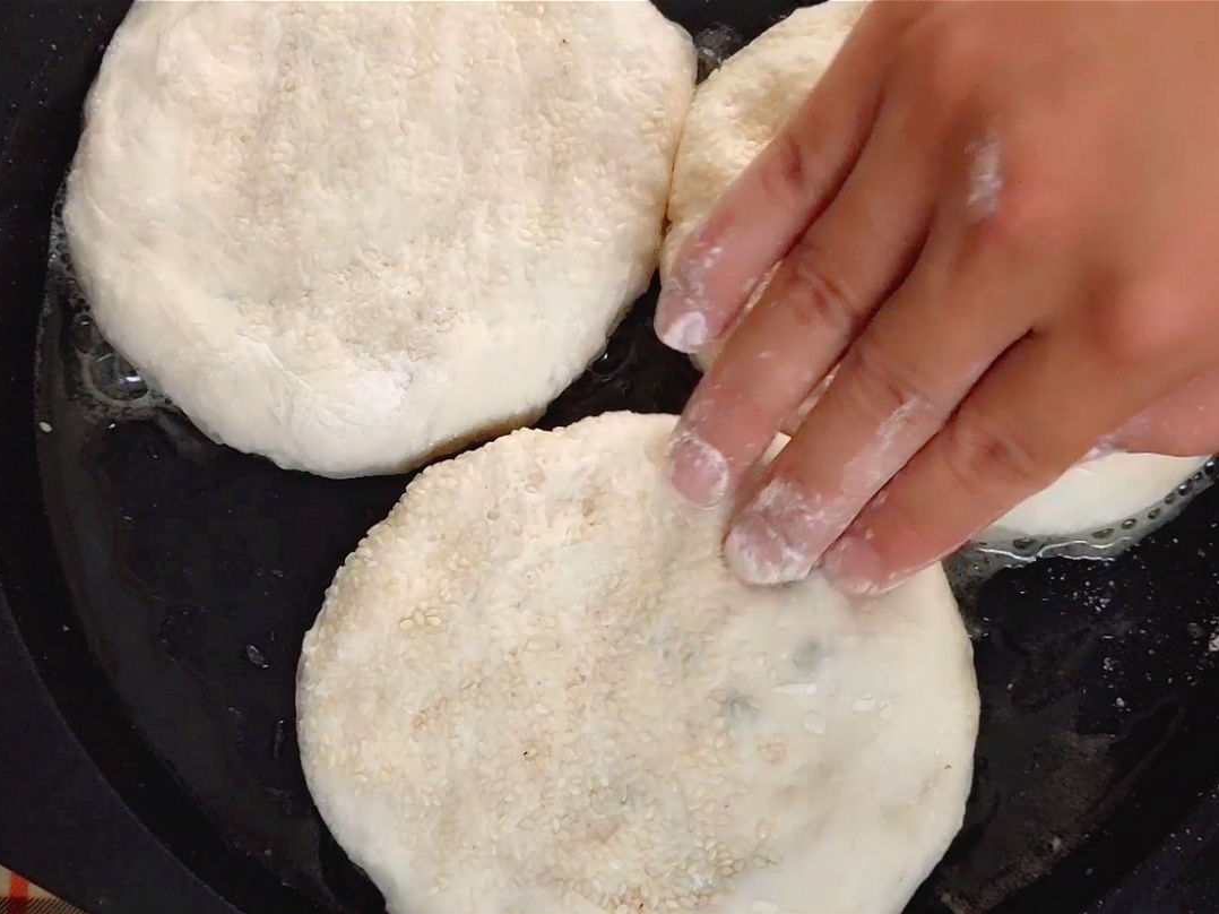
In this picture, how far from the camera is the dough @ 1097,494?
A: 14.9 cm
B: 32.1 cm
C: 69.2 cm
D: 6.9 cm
B: 32.1 cm
